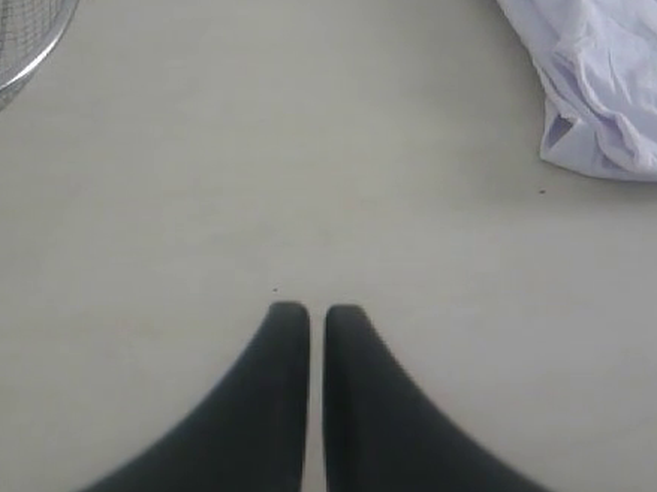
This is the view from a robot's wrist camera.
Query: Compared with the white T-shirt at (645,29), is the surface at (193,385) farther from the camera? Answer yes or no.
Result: no
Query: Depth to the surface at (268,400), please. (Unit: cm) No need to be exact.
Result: about 8 centimetres
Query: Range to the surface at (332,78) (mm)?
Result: about 452 millimetres
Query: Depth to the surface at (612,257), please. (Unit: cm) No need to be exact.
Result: about 41 centimetres
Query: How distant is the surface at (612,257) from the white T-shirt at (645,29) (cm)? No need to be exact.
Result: about 18 centimetres
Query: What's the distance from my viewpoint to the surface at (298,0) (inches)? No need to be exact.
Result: about 19 inches
